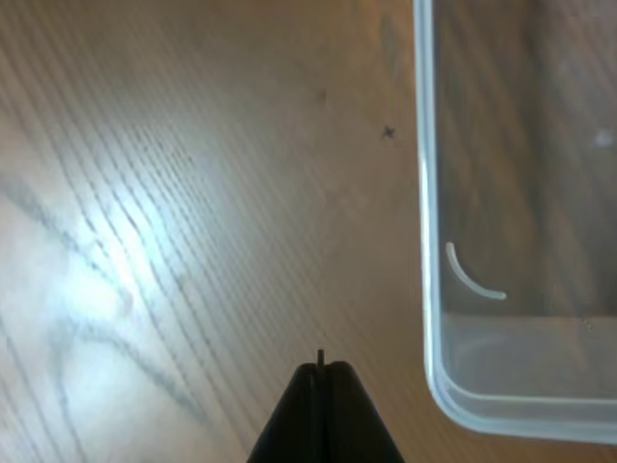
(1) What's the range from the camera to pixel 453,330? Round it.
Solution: 27 centimetres
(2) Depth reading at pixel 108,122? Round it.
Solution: 28 centimetres
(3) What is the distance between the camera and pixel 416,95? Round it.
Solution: 26 centimetres
